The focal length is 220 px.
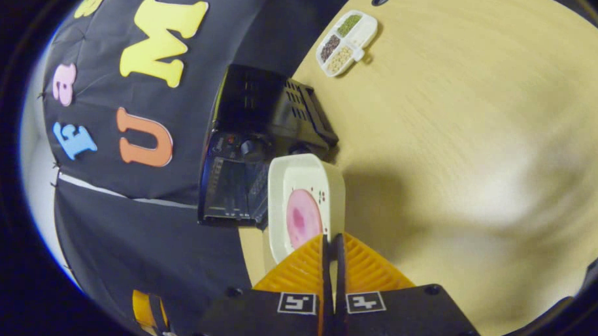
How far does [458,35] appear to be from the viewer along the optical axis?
145 millimetres

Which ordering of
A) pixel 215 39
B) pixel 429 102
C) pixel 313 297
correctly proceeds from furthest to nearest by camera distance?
pixel 215 39 > pixel 429 102 > pixel 313 297

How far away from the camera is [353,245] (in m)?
0.12

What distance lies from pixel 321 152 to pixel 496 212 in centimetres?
25.5

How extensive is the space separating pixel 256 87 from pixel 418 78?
0.850 ft

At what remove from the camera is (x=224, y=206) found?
1.649ft

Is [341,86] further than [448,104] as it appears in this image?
Yes

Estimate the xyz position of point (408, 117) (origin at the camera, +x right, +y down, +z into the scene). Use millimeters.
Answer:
(130, -68, 220)

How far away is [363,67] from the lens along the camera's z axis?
30.2 centimetres

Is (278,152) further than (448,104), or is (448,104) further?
(278,152)

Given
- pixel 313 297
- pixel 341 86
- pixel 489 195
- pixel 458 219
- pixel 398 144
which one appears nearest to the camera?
pixel 313 297

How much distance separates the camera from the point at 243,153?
276mm

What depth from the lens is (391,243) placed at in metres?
0.22

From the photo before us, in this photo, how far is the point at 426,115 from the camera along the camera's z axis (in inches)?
7.79

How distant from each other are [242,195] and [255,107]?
1.077 feet

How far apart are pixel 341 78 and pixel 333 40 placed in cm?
11.9

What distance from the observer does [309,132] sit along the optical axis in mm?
313

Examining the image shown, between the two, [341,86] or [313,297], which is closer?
[313,297]

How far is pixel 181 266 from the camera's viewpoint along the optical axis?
82.2 cm

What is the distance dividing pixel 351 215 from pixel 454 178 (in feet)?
0.54

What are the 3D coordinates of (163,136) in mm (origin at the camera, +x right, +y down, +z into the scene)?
(-630, -145, 810)

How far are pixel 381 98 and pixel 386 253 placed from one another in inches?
9.33

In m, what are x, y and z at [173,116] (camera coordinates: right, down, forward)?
(-0.531, -0.225, 0.736)
